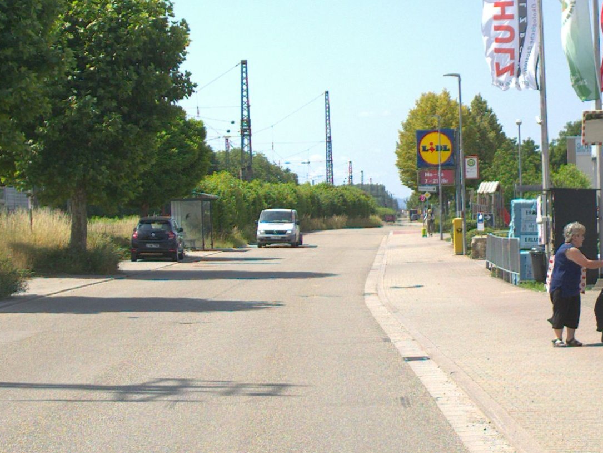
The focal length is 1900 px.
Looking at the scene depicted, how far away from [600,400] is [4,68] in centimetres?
2205

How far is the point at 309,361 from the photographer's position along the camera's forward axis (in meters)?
21.0

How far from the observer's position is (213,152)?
70.8 metres

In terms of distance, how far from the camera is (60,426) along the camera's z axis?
564 inches

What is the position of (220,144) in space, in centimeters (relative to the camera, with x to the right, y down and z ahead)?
(-302, -307, 7151)

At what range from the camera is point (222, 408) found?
52.1 ft

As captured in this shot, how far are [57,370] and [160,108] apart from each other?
34563mm

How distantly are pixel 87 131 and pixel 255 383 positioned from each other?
3501 centimetres

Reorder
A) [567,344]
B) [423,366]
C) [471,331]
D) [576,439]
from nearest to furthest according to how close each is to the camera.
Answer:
1. [576,439]
2. [423,366]
3. [567,344]
4. [471,331]

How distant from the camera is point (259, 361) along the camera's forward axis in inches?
825

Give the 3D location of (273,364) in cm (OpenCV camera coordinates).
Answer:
(-31, 149, 2069)

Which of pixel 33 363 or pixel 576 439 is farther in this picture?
pixel 33 363

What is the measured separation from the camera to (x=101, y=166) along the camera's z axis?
52262mm

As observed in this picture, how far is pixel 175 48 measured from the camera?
178ft

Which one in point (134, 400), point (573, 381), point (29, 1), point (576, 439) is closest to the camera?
point (576, 439)

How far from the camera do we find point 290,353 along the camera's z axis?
2246 centimetres

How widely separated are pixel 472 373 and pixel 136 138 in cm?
3518

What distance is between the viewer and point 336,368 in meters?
20.1

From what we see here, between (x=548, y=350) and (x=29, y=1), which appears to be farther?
(x=29, y=1)

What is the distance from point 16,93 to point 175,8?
18511 mm

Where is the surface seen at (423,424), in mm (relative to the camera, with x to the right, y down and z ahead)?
(935, 1505, 14579)

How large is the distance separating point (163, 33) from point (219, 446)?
1607 inches

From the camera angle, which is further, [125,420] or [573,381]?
[573,381]
